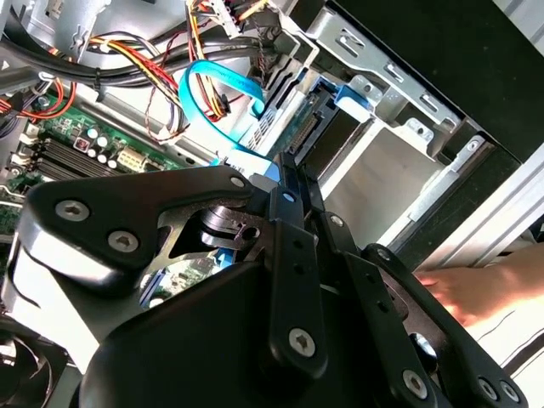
**Question:** I want to know how far the spot at <114, 246> is from the camera. Report lengths in inches.
**Answer:** 2.7 inches

**Question:** distance camera the spot at <493, 167>
Report lengths in inches.
**Answer:** 6.3 inches

**Question:** Give the depth of the spot at <432, 222> relative to the camera. Report lengths in inches.
**Answer:** 6.7 inches

**Question:** The spot at <352, 157> or the spot at <359, 394>, which one's closer?
**Answer:** The spot at <359, 394>

**Question:** Which one is closer up, the spot at <300, 303> or the spot at <47, 74>?
**Answer:** The spot at <300, 303>

**Question:** Could you tell me how far apart the spot at <493, 167> and the spot at <114, 246> really are (inches)?
**Answer:** 6.6 inches

